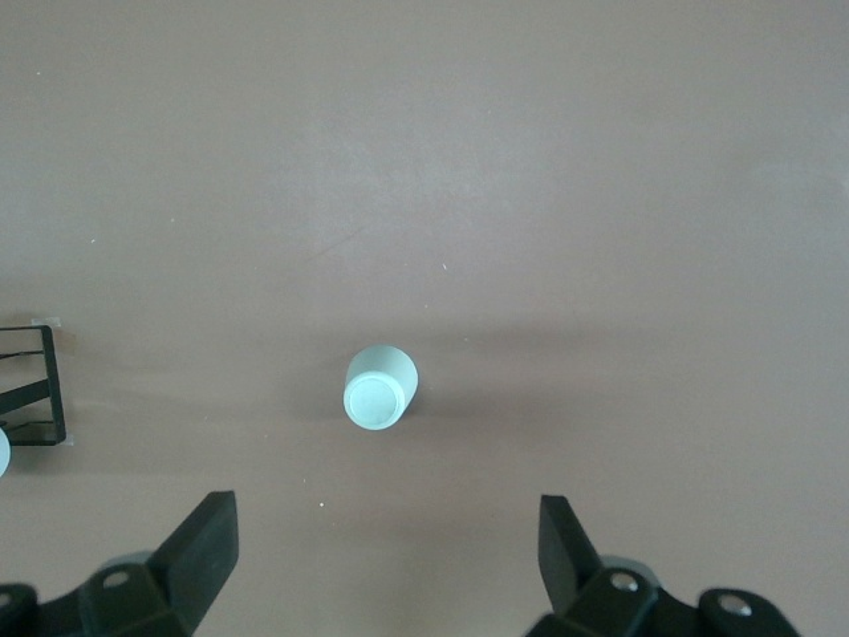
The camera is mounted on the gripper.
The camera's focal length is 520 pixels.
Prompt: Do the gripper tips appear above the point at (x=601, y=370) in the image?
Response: no

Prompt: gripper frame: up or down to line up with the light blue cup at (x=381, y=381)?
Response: down

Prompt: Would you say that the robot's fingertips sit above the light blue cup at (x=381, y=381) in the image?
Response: no

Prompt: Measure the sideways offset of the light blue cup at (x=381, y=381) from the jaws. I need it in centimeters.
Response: left: 2.8 cm

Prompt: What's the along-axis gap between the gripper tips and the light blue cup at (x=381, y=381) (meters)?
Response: 0.298 m

